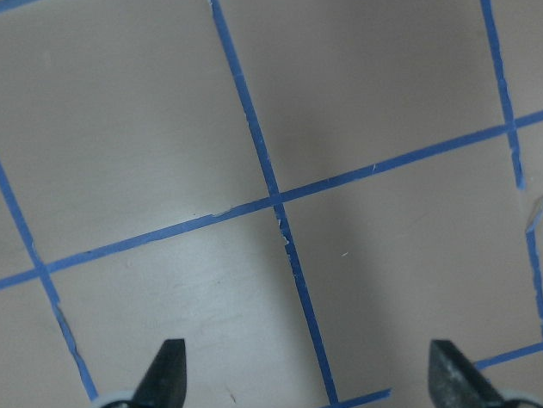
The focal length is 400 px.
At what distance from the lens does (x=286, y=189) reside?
39.2 cm

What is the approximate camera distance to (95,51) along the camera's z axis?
1.192 ft

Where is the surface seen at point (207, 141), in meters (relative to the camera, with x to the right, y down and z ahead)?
(-0.061, -0.060, 0.381)

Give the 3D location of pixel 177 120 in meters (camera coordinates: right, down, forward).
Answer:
(-0.088, -0.078, 0.377)

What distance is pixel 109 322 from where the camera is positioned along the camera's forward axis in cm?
40.6

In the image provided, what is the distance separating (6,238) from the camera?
1.269 ft

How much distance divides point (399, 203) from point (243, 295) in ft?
0.60

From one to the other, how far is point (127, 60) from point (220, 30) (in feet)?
0.29

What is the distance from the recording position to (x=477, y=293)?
419 mm

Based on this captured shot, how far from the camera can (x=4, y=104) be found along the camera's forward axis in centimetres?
36.7

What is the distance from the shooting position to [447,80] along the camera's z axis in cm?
38.2

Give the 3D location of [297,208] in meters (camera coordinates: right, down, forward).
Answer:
(0.026, 0.005, 0.396)

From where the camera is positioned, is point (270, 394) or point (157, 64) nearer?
point (157, 64)

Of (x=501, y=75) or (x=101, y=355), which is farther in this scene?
(x=101, y=355)

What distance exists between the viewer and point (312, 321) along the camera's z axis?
416mm

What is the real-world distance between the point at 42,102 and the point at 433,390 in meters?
0.39

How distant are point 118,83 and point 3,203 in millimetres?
161

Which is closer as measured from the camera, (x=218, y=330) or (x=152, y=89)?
(x=152, y=89)

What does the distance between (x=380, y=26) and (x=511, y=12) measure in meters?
0.13

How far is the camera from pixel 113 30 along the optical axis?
36.1cm

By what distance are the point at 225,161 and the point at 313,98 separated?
10.4 cm
